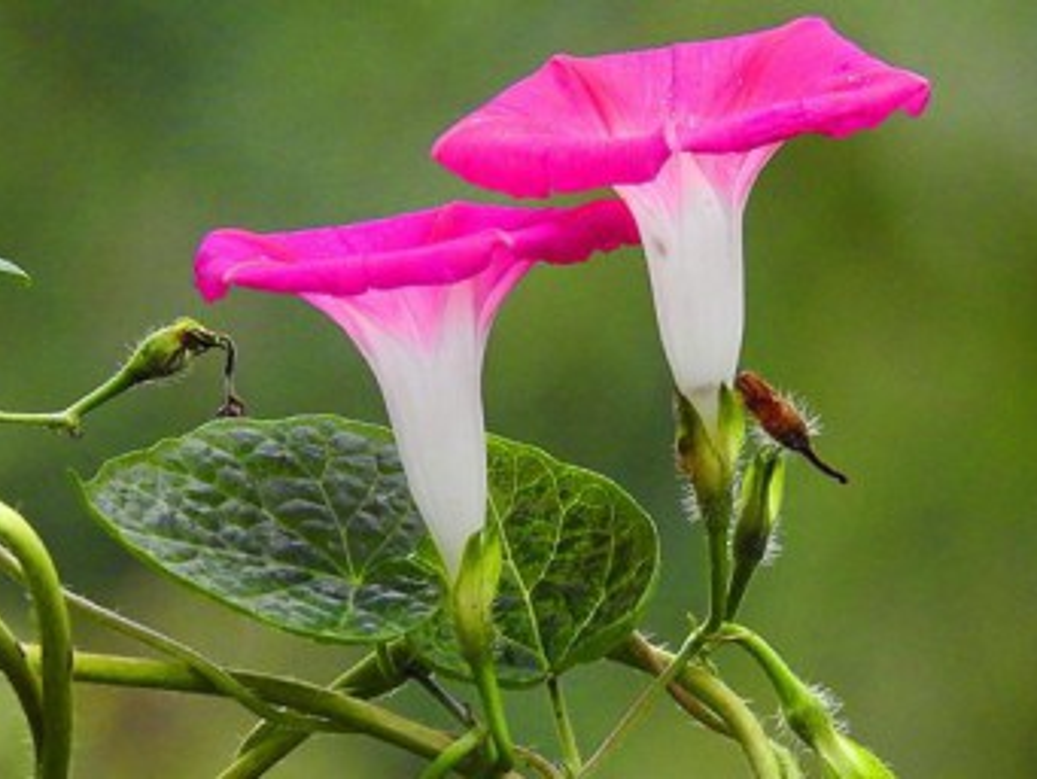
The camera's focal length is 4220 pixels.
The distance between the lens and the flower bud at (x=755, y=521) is 42.8 cm.
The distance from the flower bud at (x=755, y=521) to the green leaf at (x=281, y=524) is 5.9 cm.
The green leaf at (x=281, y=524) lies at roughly 45.9 cm from the camera.
